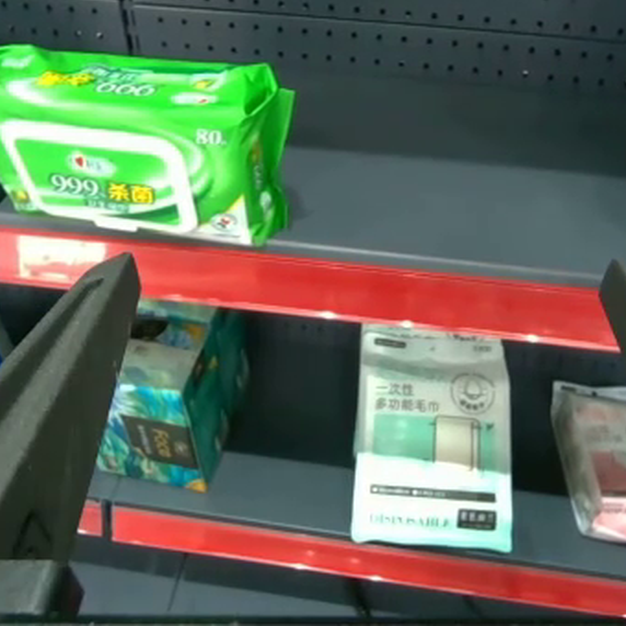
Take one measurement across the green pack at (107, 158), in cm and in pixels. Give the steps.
Real size: about 9.9 cm
Endpoints: (102, 225), (115, 56)
Size in the image = sqrt((115 - 102)^2 + (225 - 56)^2) = 169 px
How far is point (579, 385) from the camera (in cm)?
76.2
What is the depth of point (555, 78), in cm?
55.6
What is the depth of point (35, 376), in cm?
9.5
